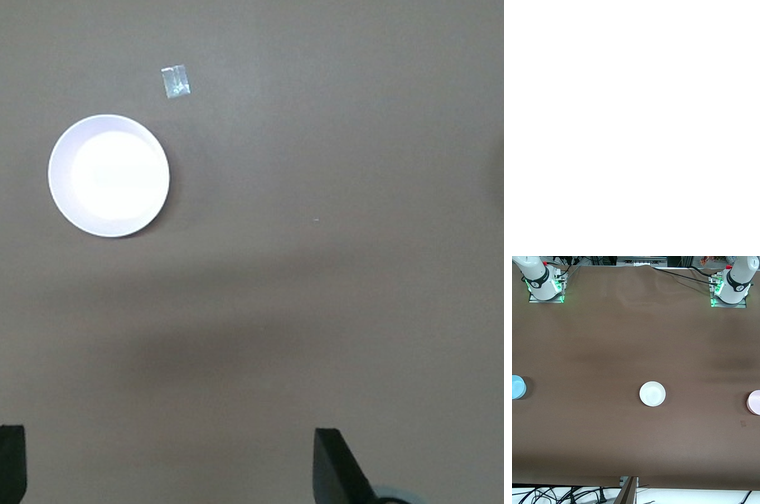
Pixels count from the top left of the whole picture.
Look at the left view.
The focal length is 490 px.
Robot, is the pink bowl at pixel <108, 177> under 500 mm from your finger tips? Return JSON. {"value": true}
